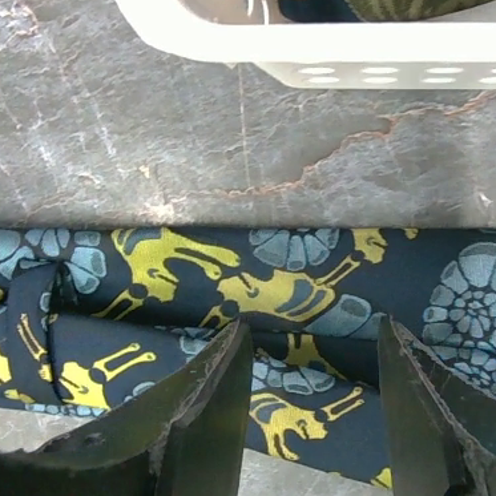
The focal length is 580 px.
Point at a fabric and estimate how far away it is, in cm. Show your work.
Location: (19, 319)
Opposite edges: (320, 468), (324, 229)
Span in pixels = √((324 - 320)² + (468 - 229)²) = 239 px
True span ≈ 7.2 cm
Depth = focal length × true span / span in pixels = 580 × 7.2 / 239 = 17.5 cm
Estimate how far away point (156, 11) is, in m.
0.090
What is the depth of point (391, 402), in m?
0.121
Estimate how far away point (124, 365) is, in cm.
17.0
